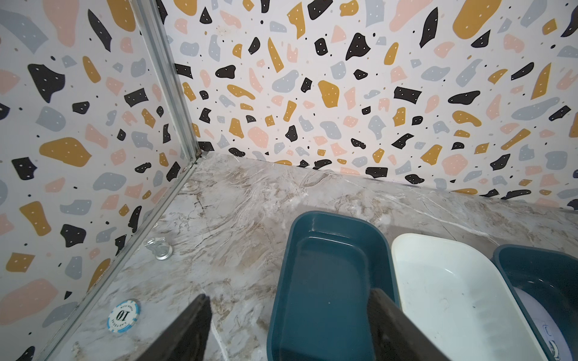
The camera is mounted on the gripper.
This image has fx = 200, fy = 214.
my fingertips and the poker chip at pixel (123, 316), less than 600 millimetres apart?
yes

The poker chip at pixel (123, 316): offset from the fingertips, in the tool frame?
242 millimetres to the left; 207 millimetres down; 126 millimetres forward

